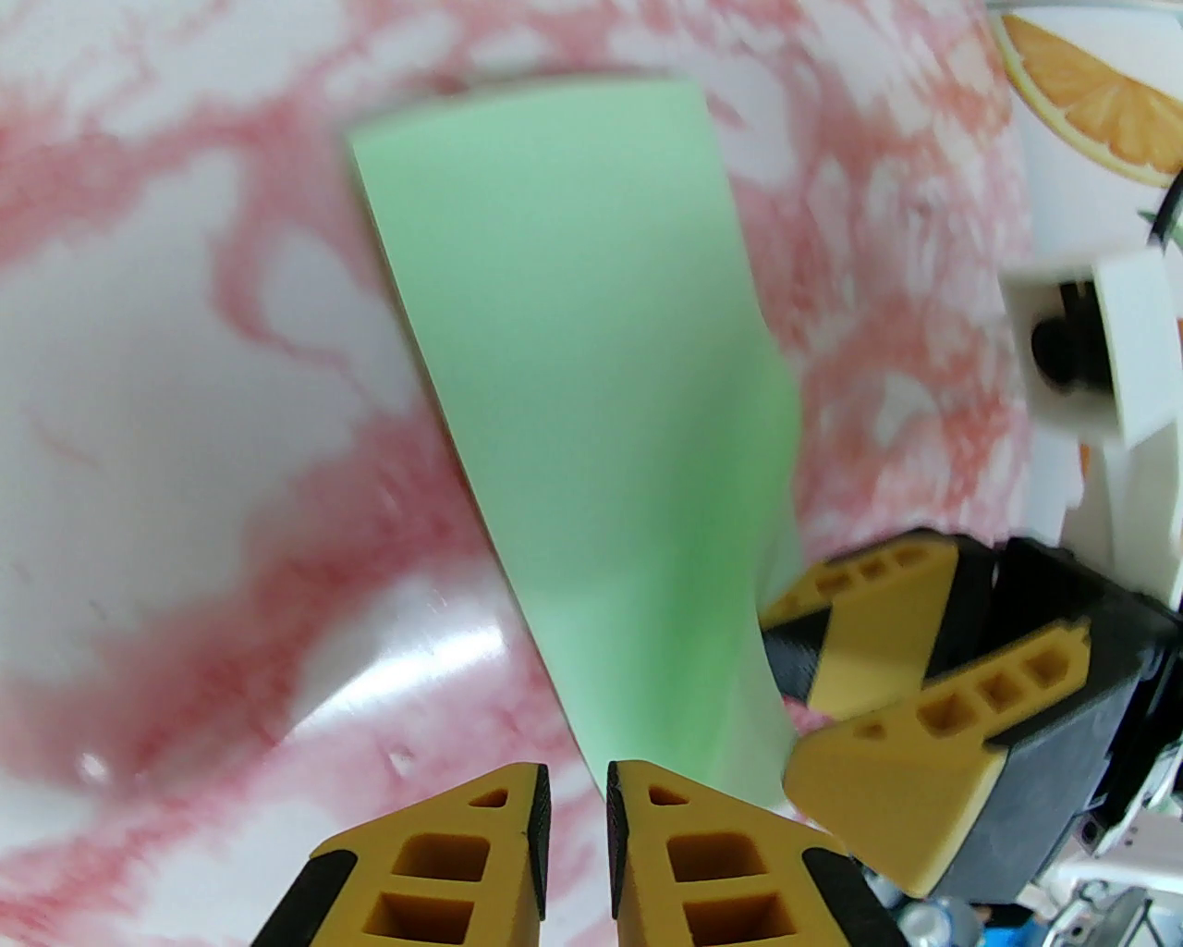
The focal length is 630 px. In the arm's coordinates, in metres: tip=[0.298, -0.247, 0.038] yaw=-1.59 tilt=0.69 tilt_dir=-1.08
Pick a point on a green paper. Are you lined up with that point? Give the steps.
Green paper: at (560, 238)
Spot straight below the gripper: (440, 684)
Gap right in the image ≈ 0.026 m
Gap up in the image ≈ 0.088 m
Image right, in the arm's axes = (cos(yaw), sin(yaw)) = (cos(-1.59), sin(-1.59)) = (-0.019, -1.000)
Image up, in the arm's axes = (-sin(yaw), cos(yaw)) = (1.000, -0.019)
Move = gap right * image right + gap up * image up = 0.026 * (-0.019, -1.000) + 0.088 * (1.000, -0.019) = (0.088, -0.028) m
New position = tip + move = (0.298, -0.247) + (0.088, -0.028) = (0.386, -0.275) m
Distance to move = sqrt(0.088^2 + (-0.028)^2) = 0.092 m
Lined up (within 0.02 m)? 0.092 >= 0.02, so no
